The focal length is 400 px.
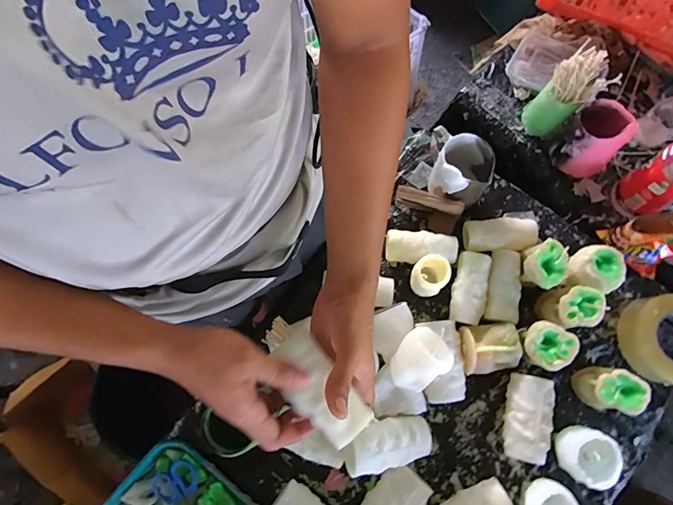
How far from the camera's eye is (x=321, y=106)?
0.401 metres

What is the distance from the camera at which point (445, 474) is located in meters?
0.590

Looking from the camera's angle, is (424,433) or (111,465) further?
(111,465)

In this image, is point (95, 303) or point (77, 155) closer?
point (77, 155)

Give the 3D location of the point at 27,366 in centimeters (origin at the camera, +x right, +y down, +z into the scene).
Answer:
(-91.9, 34.1, 126.1)

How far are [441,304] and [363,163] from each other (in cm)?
35.2

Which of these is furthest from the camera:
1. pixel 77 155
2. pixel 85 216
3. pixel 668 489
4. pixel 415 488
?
pixel 668 489

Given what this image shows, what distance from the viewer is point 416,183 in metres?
0.710

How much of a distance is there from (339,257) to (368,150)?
4.22 inches

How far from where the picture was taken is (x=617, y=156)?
688mm

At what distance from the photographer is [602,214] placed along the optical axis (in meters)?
0.667

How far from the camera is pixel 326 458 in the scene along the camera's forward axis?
22.32 inches

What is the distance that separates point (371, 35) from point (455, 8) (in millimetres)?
1439

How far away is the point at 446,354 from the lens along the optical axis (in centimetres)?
54.7

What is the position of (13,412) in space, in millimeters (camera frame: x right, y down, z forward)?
(-864, 430, 1136)

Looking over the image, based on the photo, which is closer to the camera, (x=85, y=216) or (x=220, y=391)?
(x=85, y=216)

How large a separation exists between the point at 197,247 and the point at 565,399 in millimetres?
589

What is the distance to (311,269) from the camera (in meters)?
0.652

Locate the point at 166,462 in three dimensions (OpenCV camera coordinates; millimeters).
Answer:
(-244, 305, 598)

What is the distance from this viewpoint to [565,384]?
611 millimetres

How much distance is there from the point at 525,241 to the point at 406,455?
1.222 ft

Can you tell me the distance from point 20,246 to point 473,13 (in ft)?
5.473

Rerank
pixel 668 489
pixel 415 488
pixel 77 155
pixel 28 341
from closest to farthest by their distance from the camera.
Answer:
1. pixel 77 155
2. pixel 28 341
3. pixel 415 488
4. pixel 668 489
